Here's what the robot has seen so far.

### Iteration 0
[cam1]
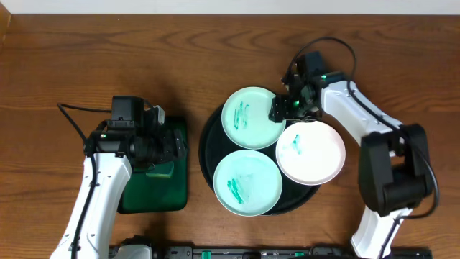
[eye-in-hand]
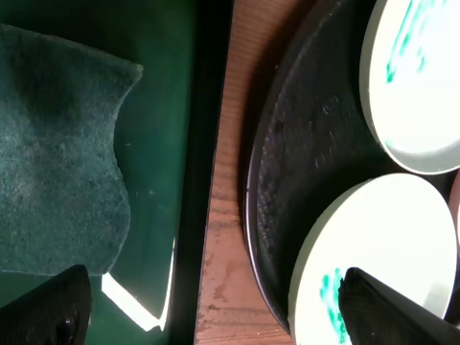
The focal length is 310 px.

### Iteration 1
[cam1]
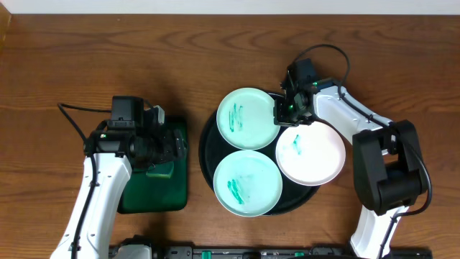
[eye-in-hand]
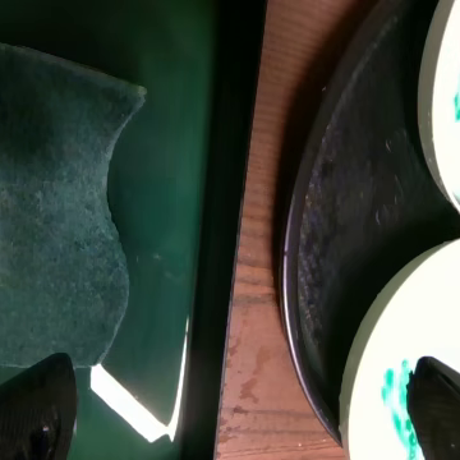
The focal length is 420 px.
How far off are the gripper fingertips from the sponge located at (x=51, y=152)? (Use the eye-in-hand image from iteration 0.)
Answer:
0.102 m
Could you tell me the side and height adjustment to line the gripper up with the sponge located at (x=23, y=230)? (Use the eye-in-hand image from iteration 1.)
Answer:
Left: 0.078 m; up: 0.007 m
